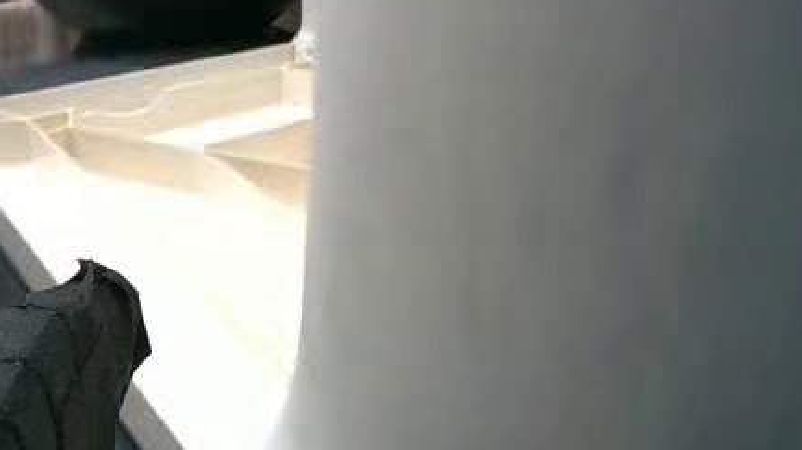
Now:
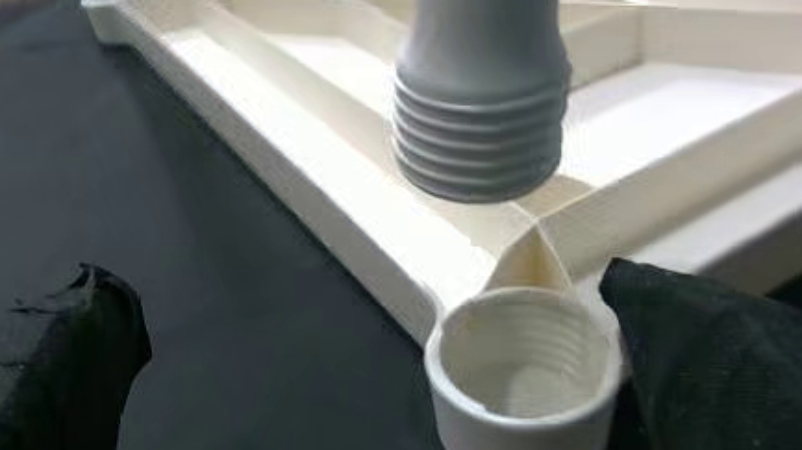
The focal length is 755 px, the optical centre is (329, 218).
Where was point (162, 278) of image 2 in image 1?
out of view
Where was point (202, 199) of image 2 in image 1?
hidden
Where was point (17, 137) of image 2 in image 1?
out of view
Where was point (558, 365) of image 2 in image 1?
out of view
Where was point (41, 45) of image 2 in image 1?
out of view
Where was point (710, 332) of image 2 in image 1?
on the gripper
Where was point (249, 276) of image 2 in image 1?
out of view
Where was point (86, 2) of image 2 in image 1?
out of view
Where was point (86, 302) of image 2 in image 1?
on the gripper
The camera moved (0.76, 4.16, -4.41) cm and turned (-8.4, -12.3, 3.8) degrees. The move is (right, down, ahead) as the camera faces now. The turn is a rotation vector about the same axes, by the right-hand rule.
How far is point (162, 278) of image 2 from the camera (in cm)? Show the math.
Same point in image 1: out of view, so can't triangulate
Depth ≈ 33.5 cm
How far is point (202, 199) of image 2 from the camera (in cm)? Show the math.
Same point in image 1: hidden, so can't triangulate
Depth ≈ 38.4 cm
